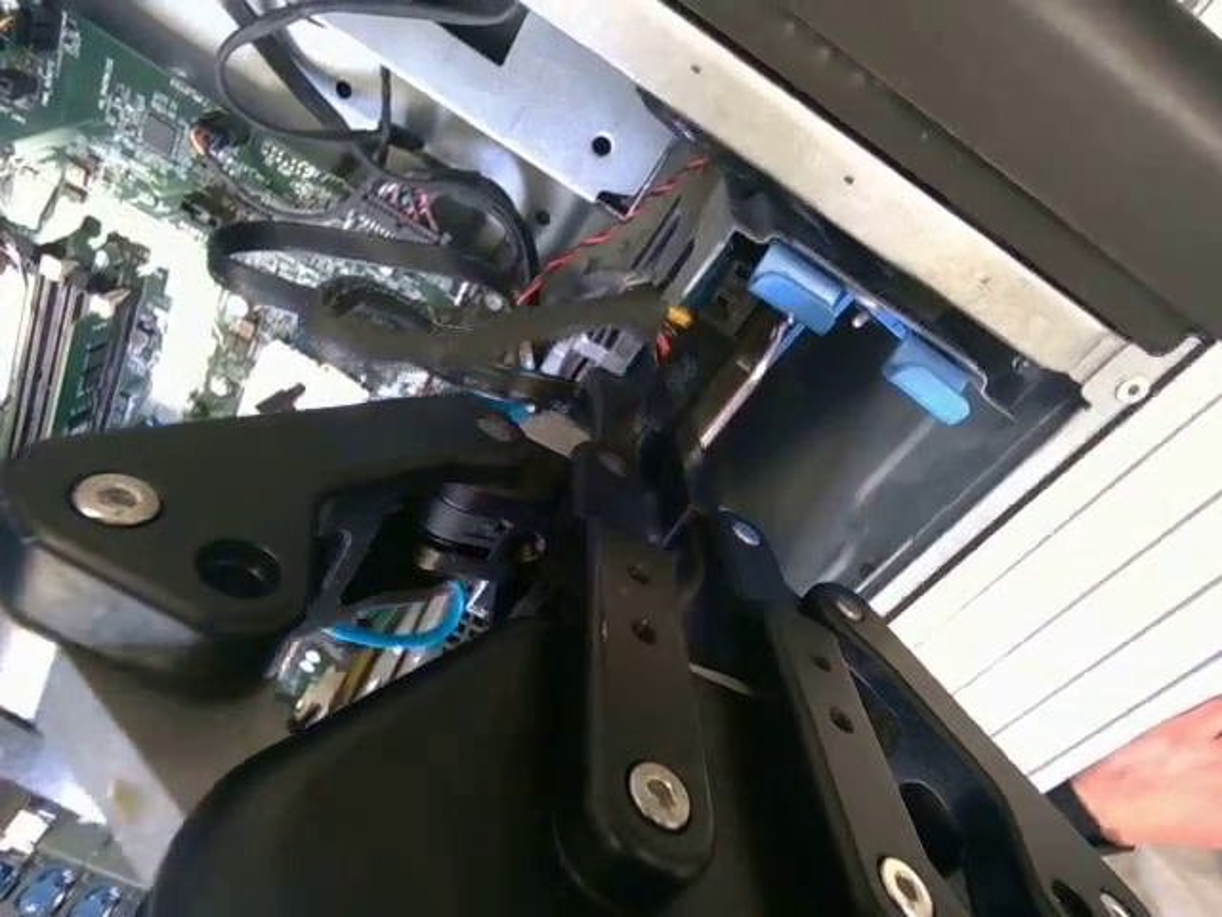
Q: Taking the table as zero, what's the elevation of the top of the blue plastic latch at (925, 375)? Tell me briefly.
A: Its top is 153 mm up.
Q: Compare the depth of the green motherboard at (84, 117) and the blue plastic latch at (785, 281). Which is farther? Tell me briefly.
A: The green motherboard is deeper.
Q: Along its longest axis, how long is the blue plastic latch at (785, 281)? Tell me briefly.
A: My estimate is 17 mm.
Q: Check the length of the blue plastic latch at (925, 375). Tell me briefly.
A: around 17 mm
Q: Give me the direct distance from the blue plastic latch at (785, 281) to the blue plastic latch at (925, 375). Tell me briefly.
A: They're about 31 mm apart.
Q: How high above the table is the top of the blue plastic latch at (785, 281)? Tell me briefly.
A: It reaches 151 mm.
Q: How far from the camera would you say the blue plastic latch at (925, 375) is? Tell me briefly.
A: I'd say 137 mm.
